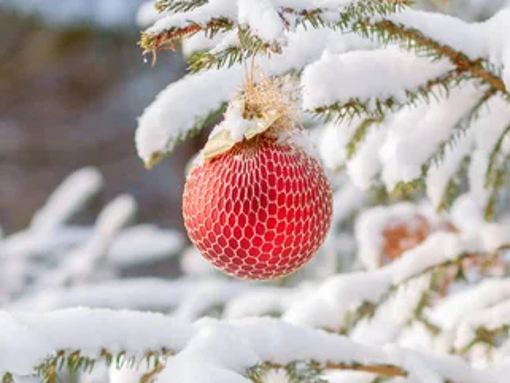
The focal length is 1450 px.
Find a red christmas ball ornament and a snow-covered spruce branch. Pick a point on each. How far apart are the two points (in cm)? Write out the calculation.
Red christmas ball ornament: pixel (258, 204), depth ≈ 69.0 cm
Snow-covered spruce branch: pixel (442, 255), depth ≈ 96.6 cm
Difference in the image plane ≈ 11.2 cm
Depth difference = 96.6 - 69.0 = 27.6 cm
Straight-line distance = √(difference in the image plane² + depth difference²) = √(11.2² + 27.6²) = 29.8 cm
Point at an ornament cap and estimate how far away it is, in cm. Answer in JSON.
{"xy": [247, 129], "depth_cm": 69.6}
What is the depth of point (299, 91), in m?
0.75
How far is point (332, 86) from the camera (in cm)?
75.1
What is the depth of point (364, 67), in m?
0.78
